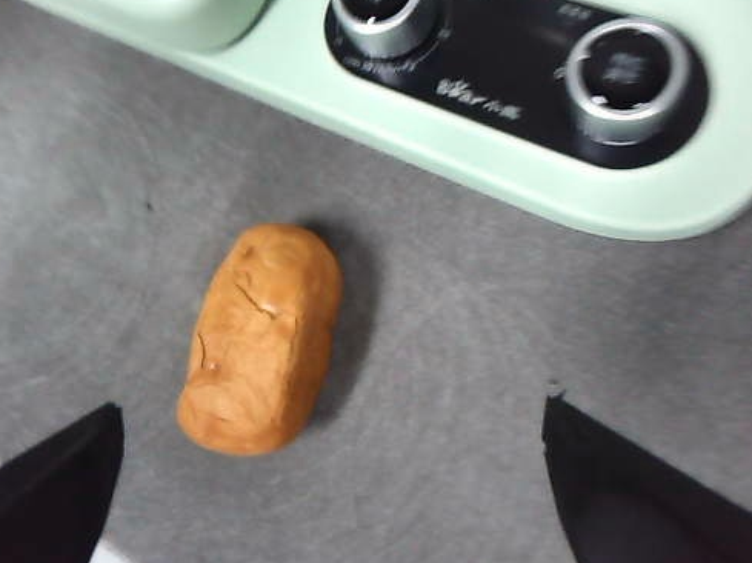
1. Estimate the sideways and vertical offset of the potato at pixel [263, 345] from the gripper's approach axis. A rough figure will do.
3 cm to the left, then 5 cm down.
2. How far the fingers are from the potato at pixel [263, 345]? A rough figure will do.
14 cm.
